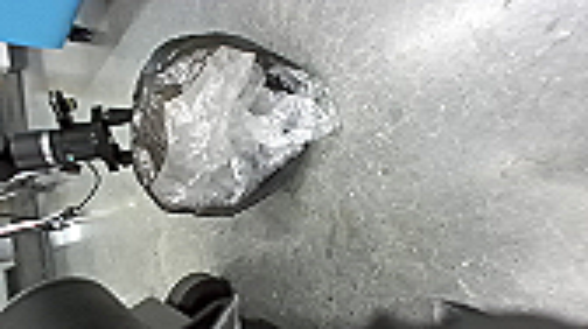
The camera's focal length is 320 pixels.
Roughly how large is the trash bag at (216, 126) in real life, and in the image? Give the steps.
Actual size ≈ 28.2 cm
Opposite edges: (134, 126), (334, 126)
Size in pixels = 334 − 134 = 200 px
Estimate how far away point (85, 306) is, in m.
0.32
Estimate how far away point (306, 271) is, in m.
0.55
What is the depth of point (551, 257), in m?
0.32
